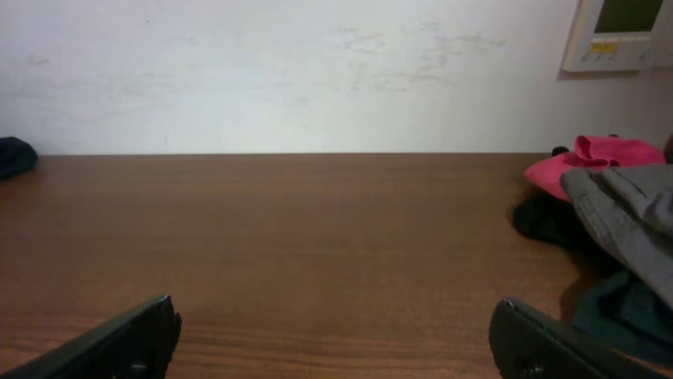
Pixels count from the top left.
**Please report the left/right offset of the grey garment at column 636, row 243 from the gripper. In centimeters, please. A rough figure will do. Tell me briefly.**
For the grey garment at column 636, row 243: 28 centimetres right.

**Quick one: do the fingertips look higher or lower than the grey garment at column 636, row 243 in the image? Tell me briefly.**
In the image, the fingertips appear lower than the grey garment at column 636, row 243.

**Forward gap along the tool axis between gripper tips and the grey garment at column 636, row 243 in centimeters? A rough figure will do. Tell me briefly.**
About 19 centimetres, forward only.

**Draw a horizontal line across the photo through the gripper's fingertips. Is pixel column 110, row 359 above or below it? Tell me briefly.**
In the photo, pixel column 110, row 359 is below the gripper's fingertips.

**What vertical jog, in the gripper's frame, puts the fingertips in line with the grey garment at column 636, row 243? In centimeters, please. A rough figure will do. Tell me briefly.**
The gripper should go 10 centimetres down.

